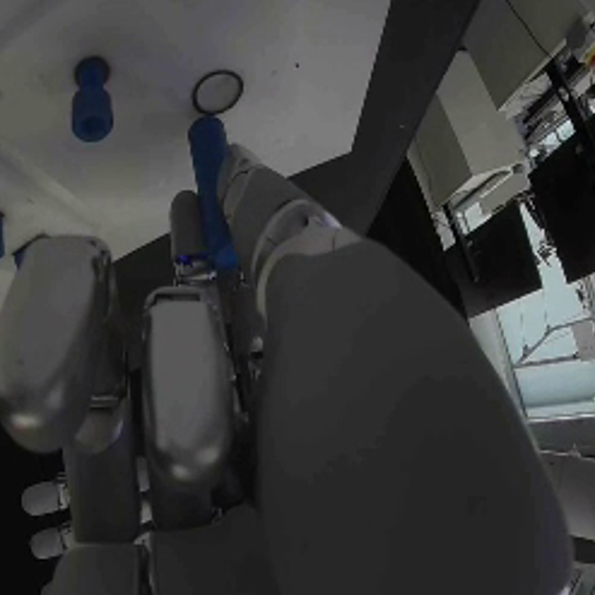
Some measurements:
For the surface at 550,376 versus the surface at 145,119, the deeper object is the surface at 550,376.
Looking through the camera, the surface at 169,44 is about 10 cm away.
In camera coordinates, the surface at 343,32 has a depth of 13 cm.
Comparing how far the surface at 66,177 and the surface at 487,268 are from the camera, the nearer is the surface at 66,177.
Relative to the camera, the surface at 367,140 sits at a depth of 24 cm.
